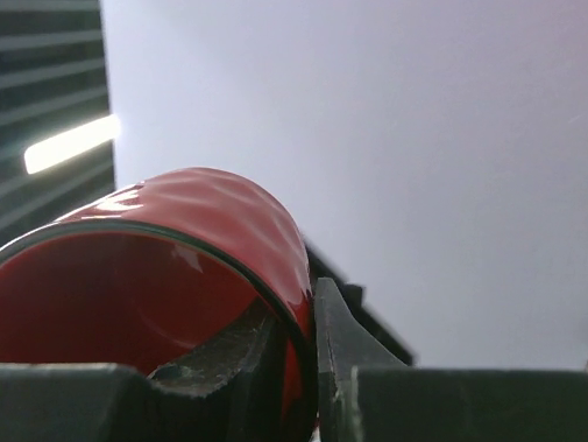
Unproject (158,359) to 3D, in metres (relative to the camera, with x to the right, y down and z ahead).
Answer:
(-0.046, 0.047, 0.157)

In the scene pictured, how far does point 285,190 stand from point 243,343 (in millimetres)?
659

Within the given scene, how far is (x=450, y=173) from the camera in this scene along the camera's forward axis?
67.2cm

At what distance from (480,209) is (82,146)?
8.120 feet

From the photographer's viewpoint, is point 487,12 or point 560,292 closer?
point 487,12

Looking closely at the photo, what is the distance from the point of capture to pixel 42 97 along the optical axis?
230.6 centimetres

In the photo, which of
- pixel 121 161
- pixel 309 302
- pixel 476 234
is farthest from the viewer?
pixel 121 161

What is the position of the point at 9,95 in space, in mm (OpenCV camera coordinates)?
(-1274, -565, 2116)

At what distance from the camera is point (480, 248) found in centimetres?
71.0

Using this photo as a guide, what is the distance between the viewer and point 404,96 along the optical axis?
643 millimetres

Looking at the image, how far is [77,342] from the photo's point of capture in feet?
0.471

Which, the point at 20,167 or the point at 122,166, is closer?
the point at 122,166

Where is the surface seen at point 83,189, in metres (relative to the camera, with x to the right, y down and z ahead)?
(-1.236, -0.184, 2.748)

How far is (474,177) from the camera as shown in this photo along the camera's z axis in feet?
2.188

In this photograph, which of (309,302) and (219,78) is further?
(219,78)

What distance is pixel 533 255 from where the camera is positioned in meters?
0.695

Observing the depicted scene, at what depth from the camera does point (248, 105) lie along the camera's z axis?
0.700 meters

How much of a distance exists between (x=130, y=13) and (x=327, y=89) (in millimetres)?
310

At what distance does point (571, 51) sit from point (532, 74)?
5.1 centimetres

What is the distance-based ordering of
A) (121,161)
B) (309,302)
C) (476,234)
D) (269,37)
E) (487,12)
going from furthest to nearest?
(121,161)
(476,234)
(269,37)
(487,12)
(309,302)

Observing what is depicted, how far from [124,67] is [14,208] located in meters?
1.890

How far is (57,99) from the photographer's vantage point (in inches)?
93.35

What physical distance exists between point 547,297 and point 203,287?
2.359ft
